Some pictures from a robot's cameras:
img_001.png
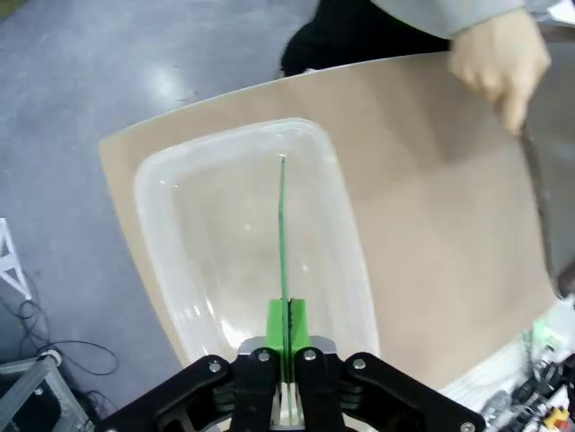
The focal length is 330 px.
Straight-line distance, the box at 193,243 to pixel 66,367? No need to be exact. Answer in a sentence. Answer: In the real scene, the box at 193,243 and pixel 66,367 are separated by 1386 mm, point to point.
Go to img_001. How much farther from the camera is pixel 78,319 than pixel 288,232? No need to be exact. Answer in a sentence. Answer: The additional distance from the camera to pixel 78,319, beyond pixel 288,232, is 748 mm.
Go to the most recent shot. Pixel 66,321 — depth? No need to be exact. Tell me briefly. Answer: The camera's distance to pixel 66,321 comes out to 1165 mm.
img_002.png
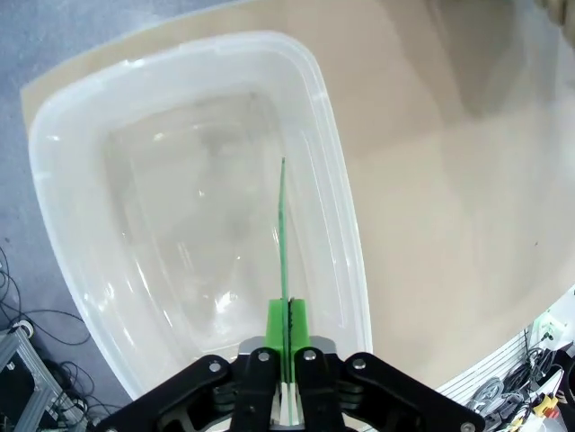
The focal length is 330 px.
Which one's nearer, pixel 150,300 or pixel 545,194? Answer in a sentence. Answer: Between pixel 150,300 and pixel 545,194, the one more in the foreground is pixel 150,300.
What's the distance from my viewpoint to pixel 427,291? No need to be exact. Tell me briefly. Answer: The range from the camera to pixel 427,291 is 390 mm.
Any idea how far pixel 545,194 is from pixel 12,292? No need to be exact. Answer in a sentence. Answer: The actual distance between pixel 545,194 and pixel 12,292 is close to 1772 mm.
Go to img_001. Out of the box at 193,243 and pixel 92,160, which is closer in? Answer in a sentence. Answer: Comparing the box at 193,243 with pixel 92,160, the nearer to the camera is the box at 193,243.
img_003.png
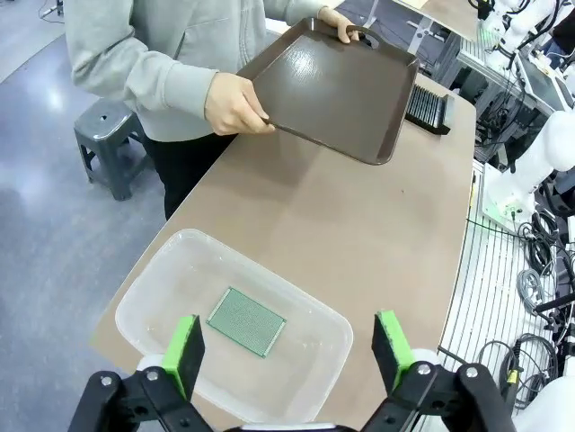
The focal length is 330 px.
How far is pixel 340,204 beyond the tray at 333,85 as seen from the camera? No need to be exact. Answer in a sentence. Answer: Along the optical axis, pixel 340,204 is offset behind the tray at 333,85 by 137 mm.
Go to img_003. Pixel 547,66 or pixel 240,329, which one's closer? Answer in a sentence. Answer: Between pixel 240,329 and pixel 547,66, the one more in the foreground is pixel 240,329.
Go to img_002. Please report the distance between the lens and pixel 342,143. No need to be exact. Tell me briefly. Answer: The depth at pixel 342,143 is 315 mm.
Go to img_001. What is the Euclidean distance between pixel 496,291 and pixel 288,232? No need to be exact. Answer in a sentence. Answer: A straight line from pixel 496,291 to pixel 288,232 would be 425 mm long.
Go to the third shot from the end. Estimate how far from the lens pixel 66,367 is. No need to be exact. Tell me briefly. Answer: Looking through the camera, pixel 66,367 is about 1180 mm away.
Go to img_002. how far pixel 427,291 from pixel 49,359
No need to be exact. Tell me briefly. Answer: Between pixel 427,291 and pixel 49,359, the distance is 1586 mm.
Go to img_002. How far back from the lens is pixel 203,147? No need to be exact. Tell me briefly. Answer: The range from the camera to pixel 203,147 is 287 mm.
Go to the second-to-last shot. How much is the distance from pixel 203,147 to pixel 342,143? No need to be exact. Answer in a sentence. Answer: Measured point to point, pixel 203,147 and pixel 342,143 are 135 mm apart.
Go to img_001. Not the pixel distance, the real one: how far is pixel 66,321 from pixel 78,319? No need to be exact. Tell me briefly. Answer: Going straight from pixel 66,321 to pixel 78,319 covers 75 mm.
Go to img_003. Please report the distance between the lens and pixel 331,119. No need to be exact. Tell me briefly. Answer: Pixel 331,119 sits 509 mm from the camera.
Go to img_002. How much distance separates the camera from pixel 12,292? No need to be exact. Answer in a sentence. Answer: Seen from the camera, pixel 12,292 lies at a depth of 1020 mm.
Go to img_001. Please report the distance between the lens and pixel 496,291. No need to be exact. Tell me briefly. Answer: Measured from the camera, pixel 496,291 is 522 mm away.
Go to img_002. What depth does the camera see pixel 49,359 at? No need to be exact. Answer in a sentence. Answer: From where the picture was taken, pixel 49,359 is about 1122 mm away.
